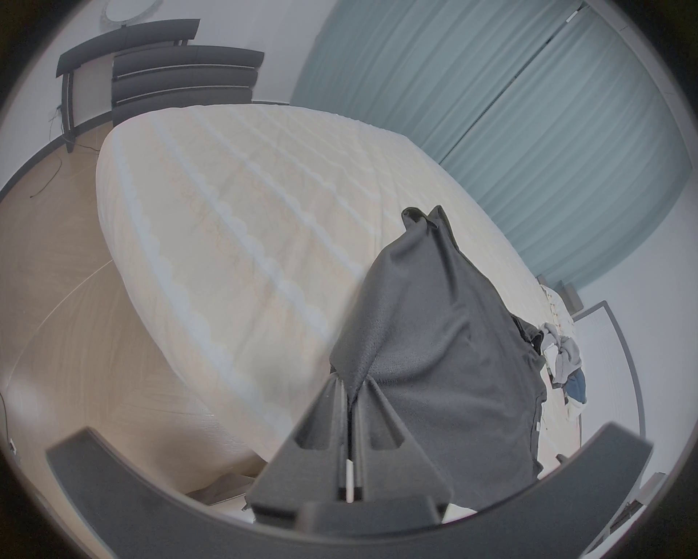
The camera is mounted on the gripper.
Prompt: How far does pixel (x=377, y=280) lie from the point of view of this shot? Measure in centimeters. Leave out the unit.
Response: 17.9

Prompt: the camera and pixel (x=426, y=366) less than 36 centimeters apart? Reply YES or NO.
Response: YES

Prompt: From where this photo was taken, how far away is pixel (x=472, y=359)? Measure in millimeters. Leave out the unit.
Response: 200

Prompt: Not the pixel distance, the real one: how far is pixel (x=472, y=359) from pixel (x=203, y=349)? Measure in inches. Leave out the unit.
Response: 10.9

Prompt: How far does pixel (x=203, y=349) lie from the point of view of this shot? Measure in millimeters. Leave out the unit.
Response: 106

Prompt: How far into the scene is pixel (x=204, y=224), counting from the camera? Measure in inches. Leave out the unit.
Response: 5.6

